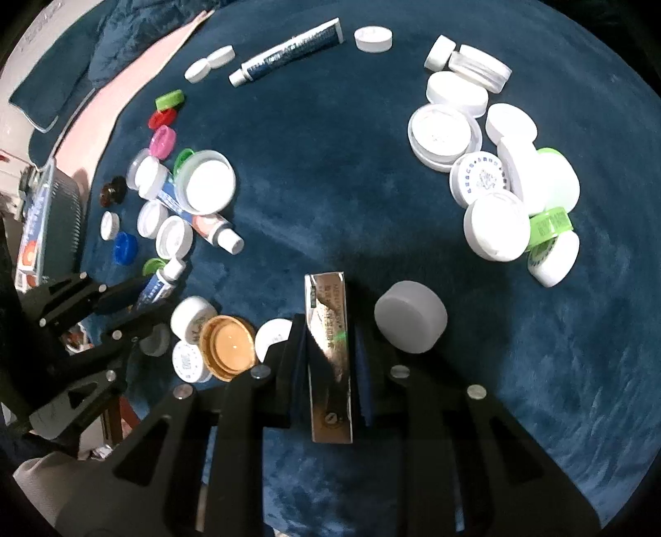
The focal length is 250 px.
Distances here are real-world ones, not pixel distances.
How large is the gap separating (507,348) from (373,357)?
7.8cm

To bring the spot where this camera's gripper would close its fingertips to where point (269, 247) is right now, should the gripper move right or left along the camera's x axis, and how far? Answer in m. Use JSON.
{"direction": "left", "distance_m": 0.034}

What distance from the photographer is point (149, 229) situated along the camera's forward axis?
0.17 metres

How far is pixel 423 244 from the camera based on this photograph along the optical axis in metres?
0.12

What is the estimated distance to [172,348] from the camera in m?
0.15

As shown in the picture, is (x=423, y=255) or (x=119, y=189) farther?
(x=119, y=189)

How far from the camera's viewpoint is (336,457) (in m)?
0.12

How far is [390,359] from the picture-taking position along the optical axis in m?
0.08

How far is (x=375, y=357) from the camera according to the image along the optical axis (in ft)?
0.28

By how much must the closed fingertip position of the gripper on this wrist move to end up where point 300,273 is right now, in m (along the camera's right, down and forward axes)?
(-0.016, -0.033, 0.003)

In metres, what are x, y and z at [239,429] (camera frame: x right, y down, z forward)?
(-0.023, 0.041, 0.052)

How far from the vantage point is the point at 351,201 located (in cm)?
12.9

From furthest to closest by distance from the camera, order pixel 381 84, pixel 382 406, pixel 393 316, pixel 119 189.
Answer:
pixel 119 189
pixel 381 84
pixel 393 316
pixel 382 406

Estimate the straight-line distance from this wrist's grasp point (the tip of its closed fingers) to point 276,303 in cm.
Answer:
3.5

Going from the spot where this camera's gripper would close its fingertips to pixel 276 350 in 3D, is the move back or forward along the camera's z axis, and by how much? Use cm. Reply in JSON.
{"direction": "back", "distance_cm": 3.5}

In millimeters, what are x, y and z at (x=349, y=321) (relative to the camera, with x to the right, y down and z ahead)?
(9, 23, 107)

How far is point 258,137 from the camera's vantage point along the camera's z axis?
14.9 cm

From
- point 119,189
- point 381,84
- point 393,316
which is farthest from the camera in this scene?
point 119,189

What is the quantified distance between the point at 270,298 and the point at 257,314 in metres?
0.01

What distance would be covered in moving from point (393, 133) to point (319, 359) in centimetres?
12.5

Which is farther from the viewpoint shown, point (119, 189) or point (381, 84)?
point (119, 189)

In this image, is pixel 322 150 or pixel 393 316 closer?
pixel 393 316

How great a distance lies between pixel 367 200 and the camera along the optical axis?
12.7cm

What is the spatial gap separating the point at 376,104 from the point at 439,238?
91mm

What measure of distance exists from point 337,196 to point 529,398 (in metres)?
0.16

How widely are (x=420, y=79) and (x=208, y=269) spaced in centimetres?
18.8

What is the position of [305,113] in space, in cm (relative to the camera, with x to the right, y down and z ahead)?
(-1.6, -10.0, 14.2)
